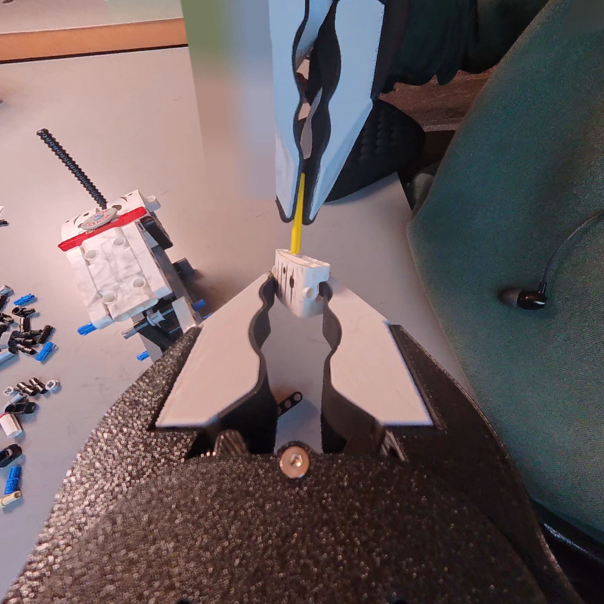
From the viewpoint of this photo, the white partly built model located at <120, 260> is 5.6 in away.
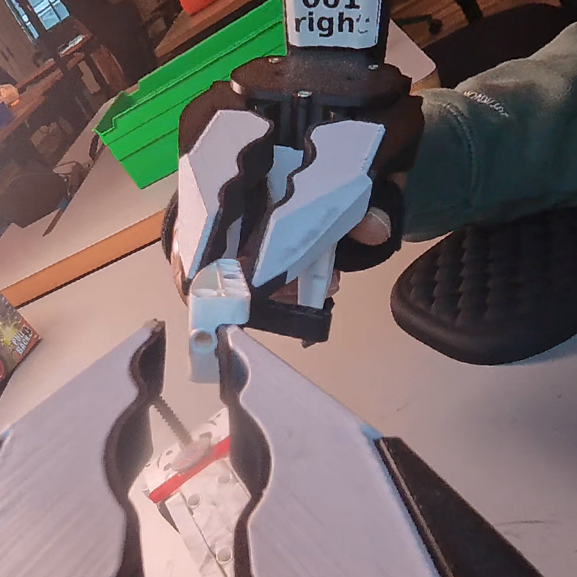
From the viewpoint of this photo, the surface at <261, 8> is 36.2 in away.
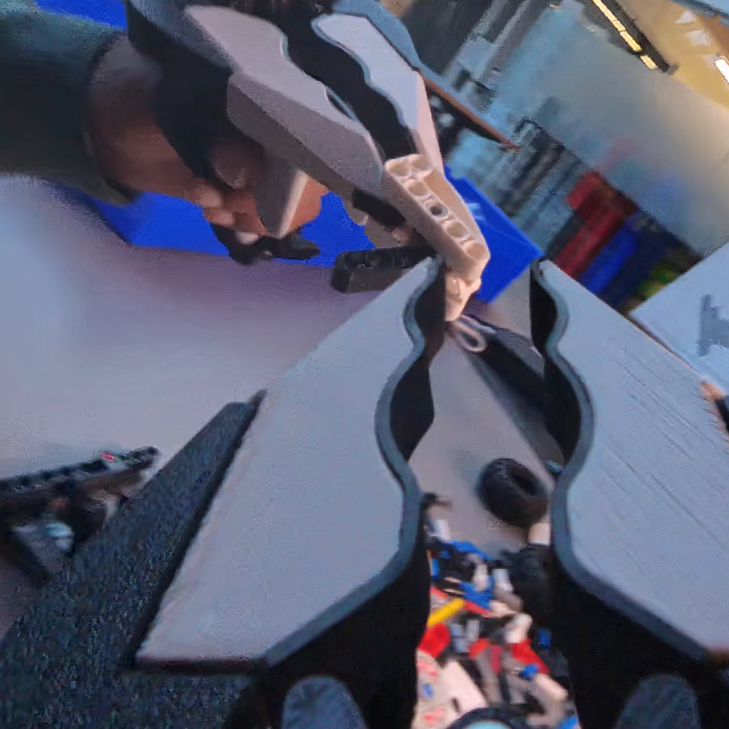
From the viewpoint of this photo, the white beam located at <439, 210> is 6.8 in away.
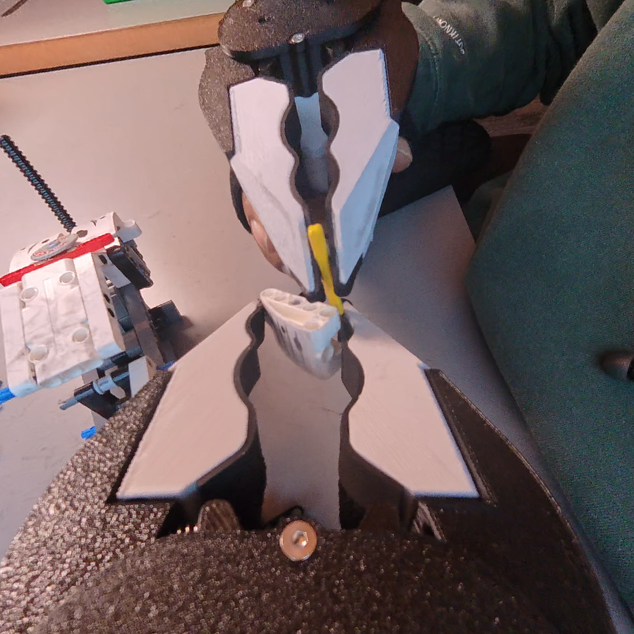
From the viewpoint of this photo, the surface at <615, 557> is 4.9 in away.
